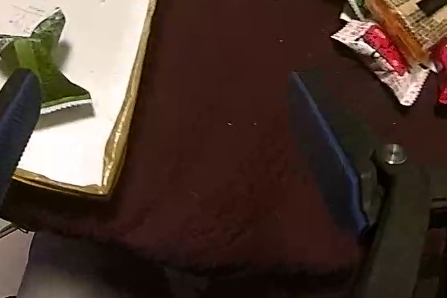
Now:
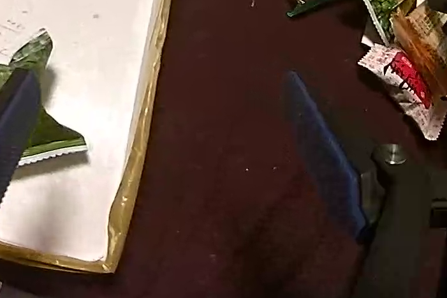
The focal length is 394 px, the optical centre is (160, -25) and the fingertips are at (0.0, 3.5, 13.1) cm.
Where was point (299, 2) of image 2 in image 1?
out of view
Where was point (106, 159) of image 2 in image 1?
[107, 110]
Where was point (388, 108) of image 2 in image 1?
[365, 77]
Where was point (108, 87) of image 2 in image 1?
[110, 54]
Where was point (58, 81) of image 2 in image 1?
[70, 51]
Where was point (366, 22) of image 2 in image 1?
[344, 0]
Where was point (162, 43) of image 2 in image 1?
[152, 16]
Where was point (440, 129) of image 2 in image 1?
[417, 95]
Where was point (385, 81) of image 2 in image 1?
[357, 51]
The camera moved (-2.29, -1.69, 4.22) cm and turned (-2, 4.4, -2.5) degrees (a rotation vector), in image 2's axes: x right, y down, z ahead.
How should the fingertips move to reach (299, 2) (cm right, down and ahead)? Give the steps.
Same point in image 1: out of view, so can't triangulate
Depth by eye ~ 23.3 cm
Right of the camera ~ 8.6 cm
Down from the camera ~ 1.7 cm
From the fingertips = (right, down, depth) - fingertips = (8.6, 1.7, 23.3) - (0.0, 3.5, 13.1) = (8.6, -1.8, 10.2) cm
Between the fingers? no
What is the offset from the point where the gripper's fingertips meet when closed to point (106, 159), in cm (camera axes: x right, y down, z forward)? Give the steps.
Same point in image 1: (107, 110)
Lens distortion: too large to triangulate
Depth by eye ~ 16.3 cm
Right of the camera ~ -2.4 cm
Down from the camera ~ 8.3 cm
From the fingertips = (right, down, depth) - fingertips = (-2.4, 8.3, 16.3) - (0.0, 3.5, 13.1) = (-2.4, 4.8, 3.2) cm
Between the fingers? no
